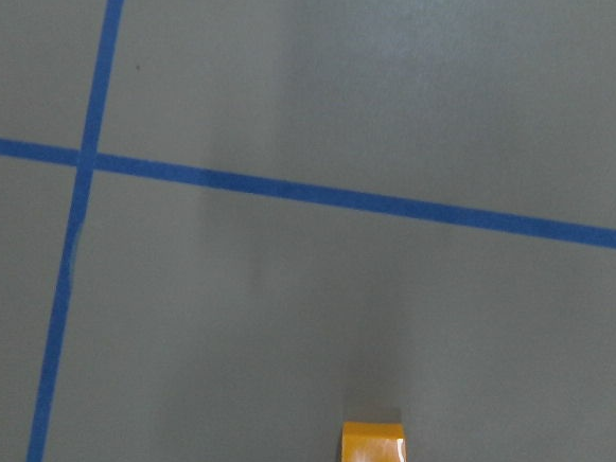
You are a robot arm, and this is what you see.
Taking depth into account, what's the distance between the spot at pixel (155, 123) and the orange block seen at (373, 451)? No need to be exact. ~8 in
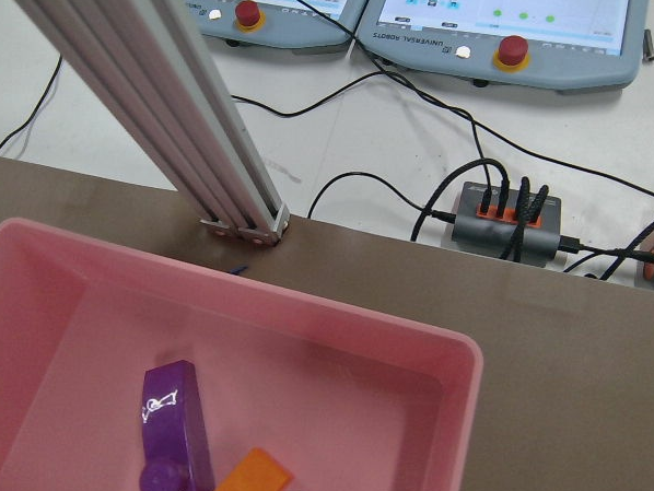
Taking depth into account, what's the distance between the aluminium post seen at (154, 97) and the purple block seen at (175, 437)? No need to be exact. ~8 in
